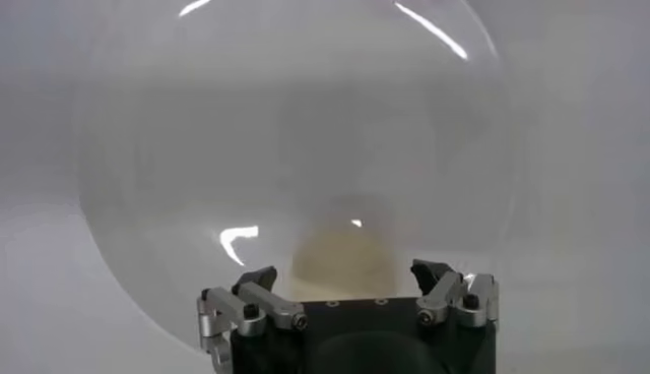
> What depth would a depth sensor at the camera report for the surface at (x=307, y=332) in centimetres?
Roughly 14.0cm.
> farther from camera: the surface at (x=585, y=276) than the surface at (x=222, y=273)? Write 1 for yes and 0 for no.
1
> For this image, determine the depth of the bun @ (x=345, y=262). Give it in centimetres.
Roughly 23.8cm.
